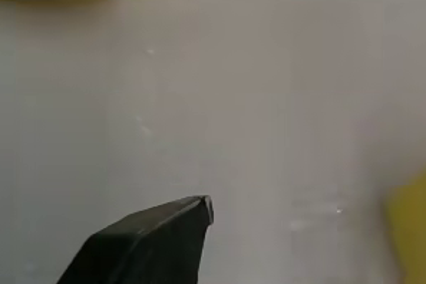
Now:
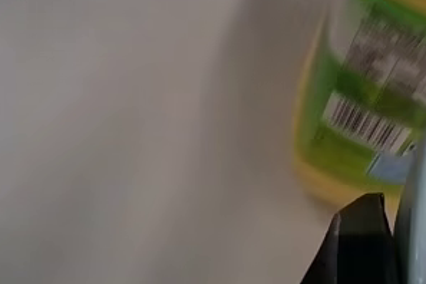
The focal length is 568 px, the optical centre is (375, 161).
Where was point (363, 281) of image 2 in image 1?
on the gripper
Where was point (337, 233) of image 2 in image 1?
on the gripper
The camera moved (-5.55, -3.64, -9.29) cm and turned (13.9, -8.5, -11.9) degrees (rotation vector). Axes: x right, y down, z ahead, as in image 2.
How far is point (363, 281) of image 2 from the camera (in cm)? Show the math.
Same point in image 1: it moves with the camera, so can't triangulate
Depth ~ 6.4 cm
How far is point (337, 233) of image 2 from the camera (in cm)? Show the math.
Same point in image 1: it moves with the camera, so can't triangulate
Depth ~ 7.1 cm
